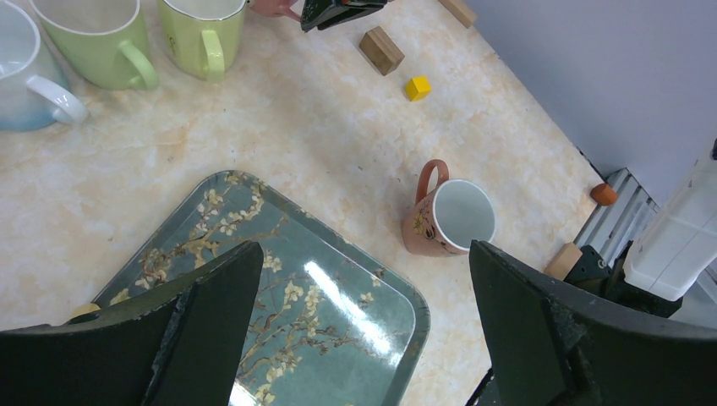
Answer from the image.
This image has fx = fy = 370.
- If a robot used the handle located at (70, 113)'s position as its estimate of where the yellow mug located at (202, 24) is, which way would that estimate be off in the image, right or left?
- left
- A person facing toward the camera: which side of the handle is the pink mug located at (451, 217) on for them, left or right?
- left
- On which side of the pink mug located at (451, 217), left or right as the camera sees it, should a brace go so it doesn't tip when the gripper pushes it sideways?
- right
